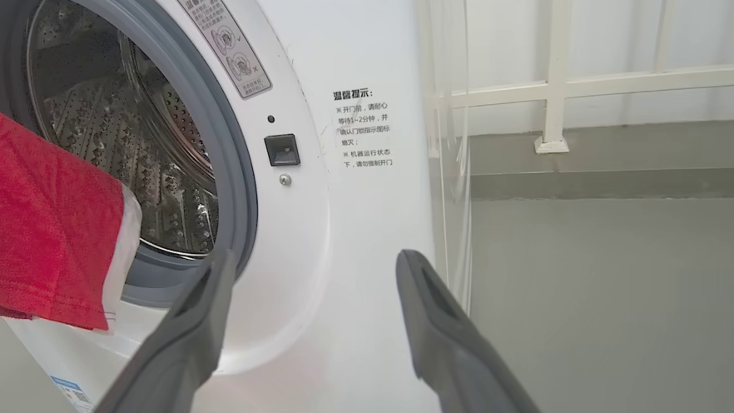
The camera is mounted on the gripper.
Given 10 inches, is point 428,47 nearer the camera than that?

Yes.

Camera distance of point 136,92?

Approximately 23.9 inches.

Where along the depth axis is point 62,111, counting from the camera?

Approximately 18.3 inches.

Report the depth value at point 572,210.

Approximately 37.5 inches.

